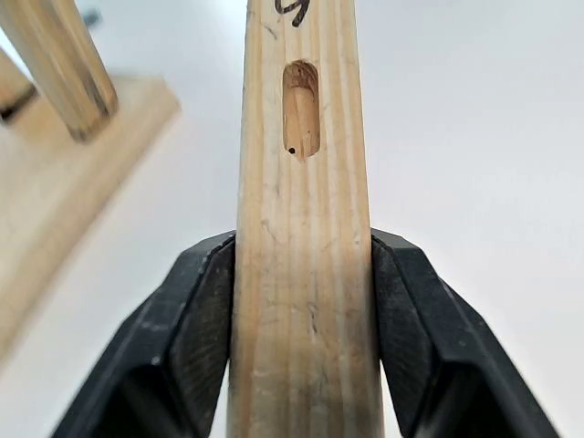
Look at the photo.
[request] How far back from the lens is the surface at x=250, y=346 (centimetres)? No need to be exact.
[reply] roughly 7 centimetres
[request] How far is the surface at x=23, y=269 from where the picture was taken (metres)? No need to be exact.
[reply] roughly 0.15 metres
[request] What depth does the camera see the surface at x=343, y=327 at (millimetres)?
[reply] roughly 74 millimetres
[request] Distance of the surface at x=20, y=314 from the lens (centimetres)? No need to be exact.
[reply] roughly 15 centimetres
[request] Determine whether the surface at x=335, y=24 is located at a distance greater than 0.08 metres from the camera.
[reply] yes
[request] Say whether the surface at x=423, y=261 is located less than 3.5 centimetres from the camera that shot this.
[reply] no
